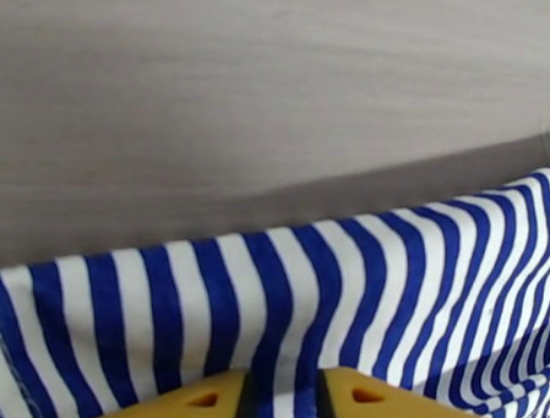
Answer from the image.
From this vantage point, how far off is the spot at pixel <257, 53>?
8.4 centimetres
Which of the spot at pixel <338, 196> and the spot at pixel <6, 224> is at the front, depth-wise?
the spot at pixel <6, 224>
Find how much deeper the spot at pixel <531, 299> is than the spot at pixel <200, 266> in this image.
4.8 centimetres
